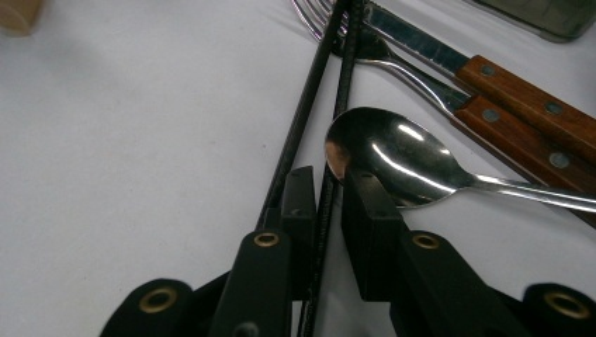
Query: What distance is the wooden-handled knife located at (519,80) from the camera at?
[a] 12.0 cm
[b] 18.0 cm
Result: a
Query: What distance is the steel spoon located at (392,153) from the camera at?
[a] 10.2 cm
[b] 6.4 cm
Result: a
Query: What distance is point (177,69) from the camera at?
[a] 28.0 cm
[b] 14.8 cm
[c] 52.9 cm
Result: b
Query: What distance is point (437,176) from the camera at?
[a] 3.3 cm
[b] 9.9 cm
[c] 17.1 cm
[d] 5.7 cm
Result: b
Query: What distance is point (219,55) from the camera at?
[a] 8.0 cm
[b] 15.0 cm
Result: b
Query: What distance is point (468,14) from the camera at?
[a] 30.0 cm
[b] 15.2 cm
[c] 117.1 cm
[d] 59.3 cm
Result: b
